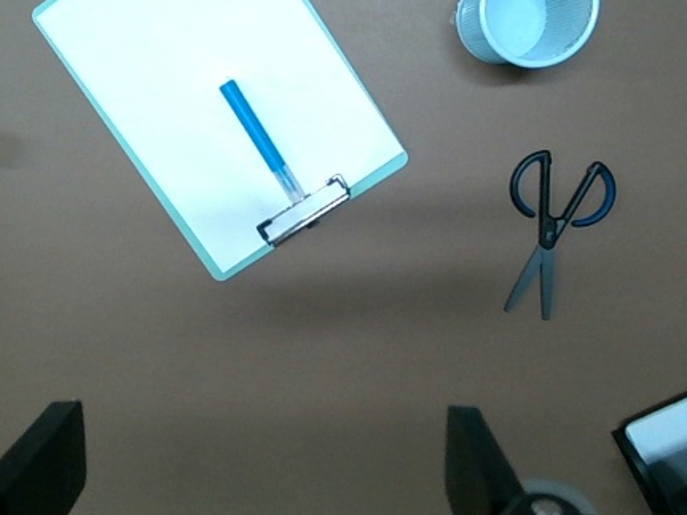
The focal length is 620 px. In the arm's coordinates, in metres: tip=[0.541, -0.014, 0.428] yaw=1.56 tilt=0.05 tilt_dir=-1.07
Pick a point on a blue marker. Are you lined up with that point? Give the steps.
Blue marker: at (231, 90)
Where the gripper would land: (315, 197)
Offset right in the picture ≈ -0.074 m
Offset up in the picture ≈ 0.100 m
Picture right, in the arm's axes = (cos(yaw), sin(yaw)) = (cos(1.56), sin(1.56)) = (0.011, 1.000)
Picture up, in the arm's axes = (-sin(yaw), cos(yaw)) = (-1.000, 0.011)
Move = offset right * picture right + offset up * picture up = -0.074 * (0.011, 1.000) + 0.100 * (-1.000, 0.011) = (-0.101, -0.073) m
New position = tip + move = (0.541, -0.014) + (-0.101, -0.073) = (0.440, -0.087) m
Distance to move = sqrt((-0.101)^2 + (-0.073)^2) = 0.125 m
Lined up (within 0.02 m)? 0.125 >= 0.02, so no
